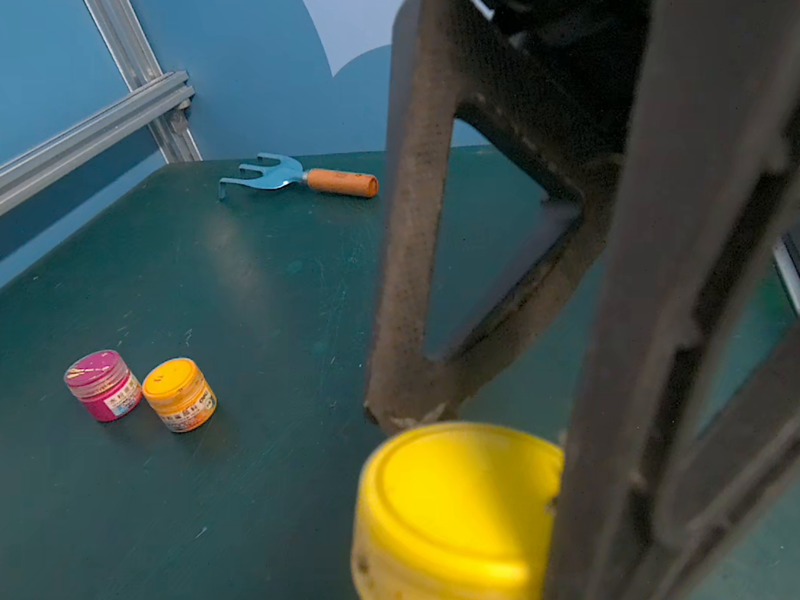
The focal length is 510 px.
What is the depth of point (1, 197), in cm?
46.8
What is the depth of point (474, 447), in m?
0.080
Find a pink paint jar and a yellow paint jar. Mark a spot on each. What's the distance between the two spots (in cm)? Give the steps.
Pink paint jar: at (101, 380), depth ~ 32.7 cm
Yellow paint jar: at (457, 487), depth ~ 7.3 cm
Offset in the image plane ~ 23.7 cm
Depth offset = 32.7 - 7.3 = 25.4 cm
Straight-line distance = sqrt(offset in the image plane**2 + depth offset**2) = sqrt(23.7**2 + 25.4**2) = 34.7 cm
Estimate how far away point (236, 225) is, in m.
0.518
